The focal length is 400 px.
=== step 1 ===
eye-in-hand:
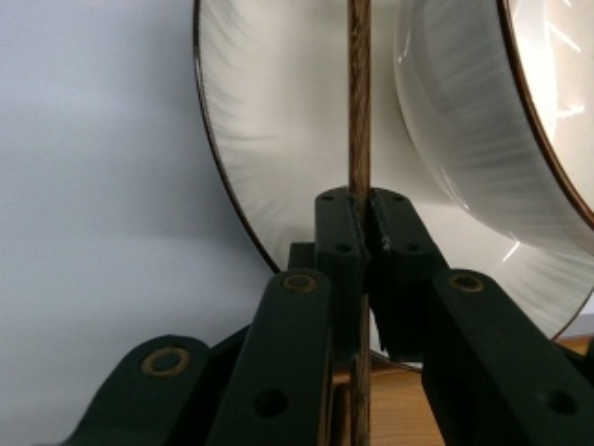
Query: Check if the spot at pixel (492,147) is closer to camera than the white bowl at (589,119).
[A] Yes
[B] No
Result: A
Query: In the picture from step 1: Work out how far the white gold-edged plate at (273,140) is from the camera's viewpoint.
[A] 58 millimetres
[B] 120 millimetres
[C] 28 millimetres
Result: B
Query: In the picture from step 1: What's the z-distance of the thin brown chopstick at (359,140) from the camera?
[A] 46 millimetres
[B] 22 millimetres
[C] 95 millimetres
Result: C
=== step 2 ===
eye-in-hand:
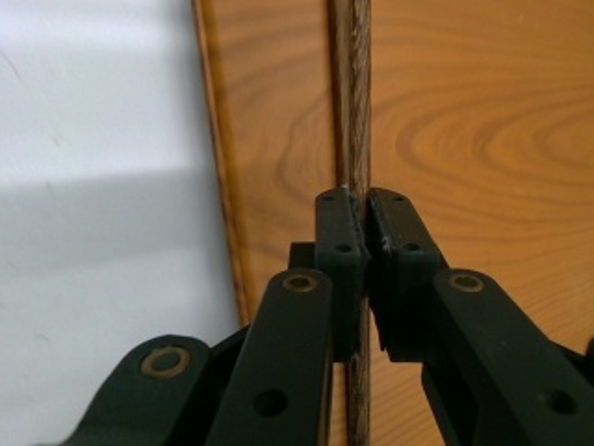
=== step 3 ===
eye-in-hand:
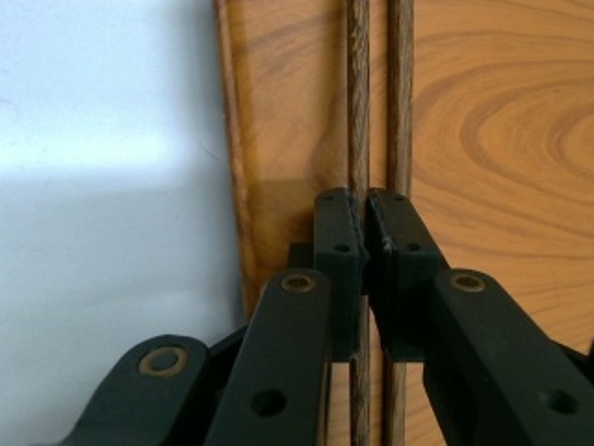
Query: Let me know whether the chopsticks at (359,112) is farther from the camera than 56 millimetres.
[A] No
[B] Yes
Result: B
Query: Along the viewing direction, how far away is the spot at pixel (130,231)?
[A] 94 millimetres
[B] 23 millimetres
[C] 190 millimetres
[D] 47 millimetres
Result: A
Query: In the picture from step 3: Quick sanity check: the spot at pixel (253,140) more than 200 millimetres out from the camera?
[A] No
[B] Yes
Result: A
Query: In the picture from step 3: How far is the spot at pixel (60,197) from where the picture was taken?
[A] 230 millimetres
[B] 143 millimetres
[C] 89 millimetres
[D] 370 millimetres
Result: C
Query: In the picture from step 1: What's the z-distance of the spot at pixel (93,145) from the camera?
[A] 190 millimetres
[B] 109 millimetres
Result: B
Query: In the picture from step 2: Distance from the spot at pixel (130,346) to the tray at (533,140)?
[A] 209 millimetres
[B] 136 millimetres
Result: A
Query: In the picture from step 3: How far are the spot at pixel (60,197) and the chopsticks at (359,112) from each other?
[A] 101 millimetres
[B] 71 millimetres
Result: B
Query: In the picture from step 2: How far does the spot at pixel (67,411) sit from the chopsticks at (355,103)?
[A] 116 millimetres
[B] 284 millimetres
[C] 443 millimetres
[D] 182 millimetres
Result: A
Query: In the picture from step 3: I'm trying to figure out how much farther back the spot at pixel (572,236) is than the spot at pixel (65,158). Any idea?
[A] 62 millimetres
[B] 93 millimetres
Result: A
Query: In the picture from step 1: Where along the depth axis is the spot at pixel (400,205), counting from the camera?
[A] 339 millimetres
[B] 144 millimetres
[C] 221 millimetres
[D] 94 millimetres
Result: D
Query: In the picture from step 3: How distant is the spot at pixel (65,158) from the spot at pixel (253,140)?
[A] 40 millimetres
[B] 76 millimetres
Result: A
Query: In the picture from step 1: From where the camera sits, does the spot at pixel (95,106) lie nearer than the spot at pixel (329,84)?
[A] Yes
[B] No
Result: A
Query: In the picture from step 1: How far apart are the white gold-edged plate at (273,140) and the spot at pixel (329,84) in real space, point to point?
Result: 29 millimetres
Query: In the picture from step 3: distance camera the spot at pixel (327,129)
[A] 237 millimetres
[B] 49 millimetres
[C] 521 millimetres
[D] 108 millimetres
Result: D
